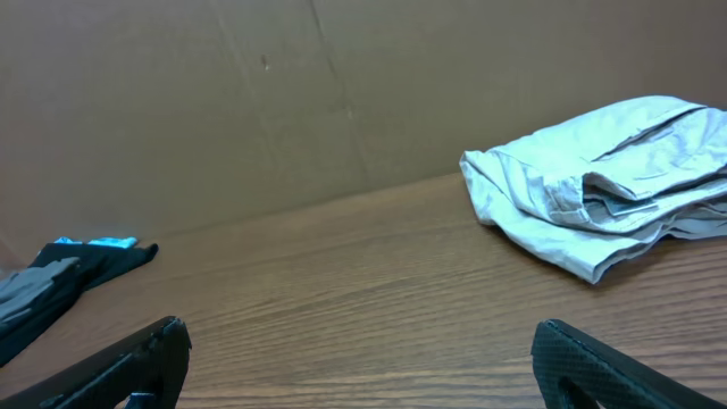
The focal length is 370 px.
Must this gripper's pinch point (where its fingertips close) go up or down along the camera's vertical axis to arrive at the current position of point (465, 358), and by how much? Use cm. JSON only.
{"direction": "down", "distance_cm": 9.1}

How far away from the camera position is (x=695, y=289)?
292 millimetres

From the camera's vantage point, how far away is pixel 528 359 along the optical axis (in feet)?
0.921

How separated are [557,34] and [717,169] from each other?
296 millimetres

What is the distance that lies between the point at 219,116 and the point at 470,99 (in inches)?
16.31

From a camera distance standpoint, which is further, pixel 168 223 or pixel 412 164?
pixel 168 223

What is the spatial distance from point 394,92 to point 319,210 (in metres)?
0.234

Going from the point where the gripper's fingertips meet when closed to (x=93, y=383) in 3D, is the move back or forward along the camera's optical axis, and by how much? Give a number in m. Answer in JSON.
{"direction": "back", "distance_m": 0.032}

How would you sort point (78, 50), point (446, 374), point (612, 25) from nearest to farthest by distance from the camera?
point (446, 374), point (612, 25), point (78, 50)

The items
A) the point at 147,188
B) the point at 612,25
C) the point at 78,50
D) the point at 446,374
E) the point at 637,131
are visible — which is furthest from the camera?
the point at 147,188

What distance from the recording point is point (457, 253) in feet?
1.390

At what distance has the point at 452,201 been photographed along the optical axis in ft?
1.749

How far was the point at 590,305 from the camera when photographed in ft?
1.010

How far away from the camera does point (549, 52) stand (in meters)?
0.537

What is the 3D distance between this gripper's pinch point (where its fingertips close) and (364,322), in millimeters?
286

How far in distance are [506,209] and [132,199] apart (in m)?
0.680

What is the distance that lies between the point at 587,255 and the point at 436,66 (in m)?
0.360

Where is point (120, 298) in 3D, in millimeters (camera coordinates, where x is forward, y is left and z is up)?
(565, 370, -147)

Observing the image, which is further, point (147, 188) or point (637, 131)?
point (147, 188)

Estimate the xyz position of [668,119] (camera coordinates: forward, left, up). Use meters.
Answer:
(0.415, -0.351, 0.095)

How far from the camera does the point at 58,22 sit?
1.885 ft

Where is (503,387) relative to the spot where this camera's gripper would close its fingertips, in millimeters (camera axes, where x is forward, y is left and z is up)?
(171, -105, -100)

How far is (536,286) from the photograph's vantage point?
1.129 ft

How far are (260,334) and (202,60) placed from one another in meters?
0.437

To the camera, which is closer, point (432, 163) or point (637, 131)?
point (637, 131)

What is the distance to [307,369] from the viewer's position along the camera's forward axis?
0.334 metres

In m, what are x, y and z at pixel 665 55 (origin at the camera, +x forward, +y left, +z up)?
(0.523, -0.437, 0.212)
